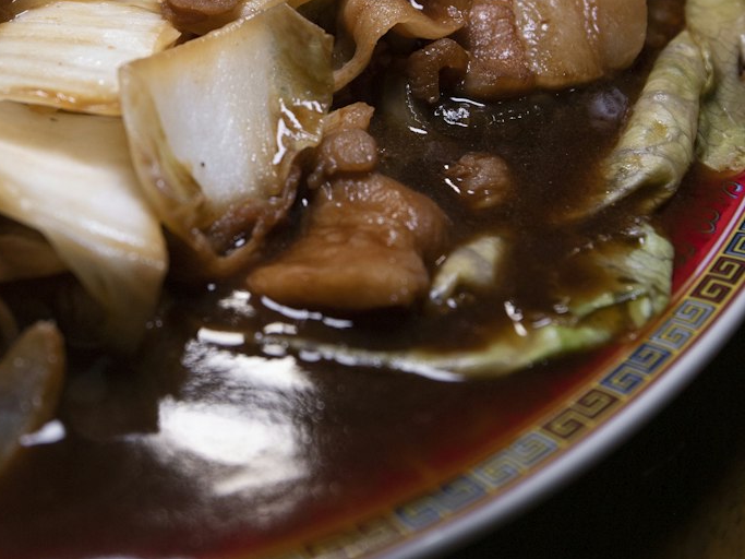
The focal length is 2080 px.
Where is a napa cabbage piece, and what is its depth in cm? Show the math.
Location: (538, 334)
Opposite edges: (283, 351), (672, 278)
Size in pixels = √((672 − 283)² + (351 − 278)²) = 396 px
Real size ≈ 7.7 cm
Distance = focal length × real size ÷ size in pixels = 2080 × 7.7 ÷ 396 = 40.4 cm
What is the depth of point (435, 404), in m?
0.392
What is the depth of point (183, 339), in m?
0.407
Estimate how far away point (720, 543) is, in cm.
40.8
